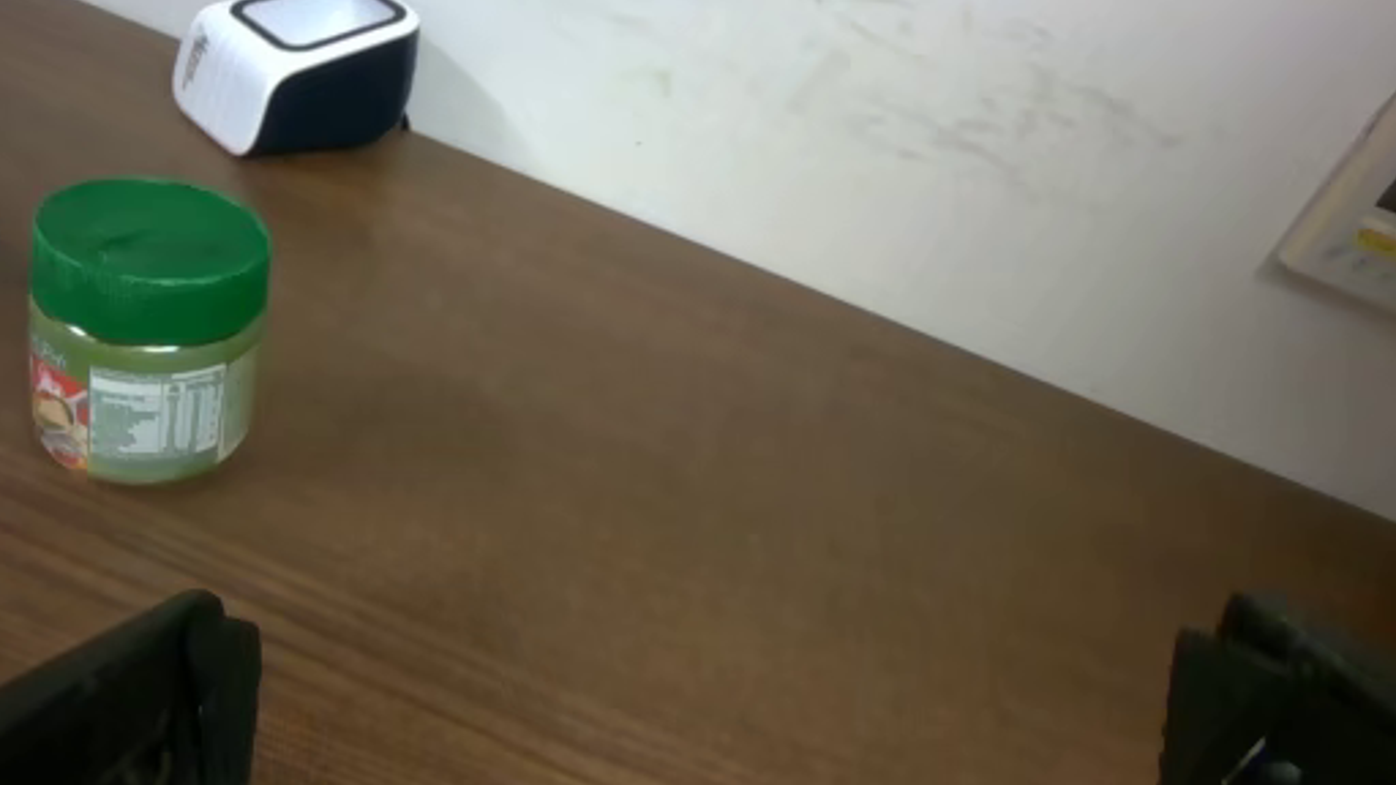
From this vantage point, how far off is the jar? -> 0.267 m from the camera.
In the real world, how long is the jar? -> 0.100 m.
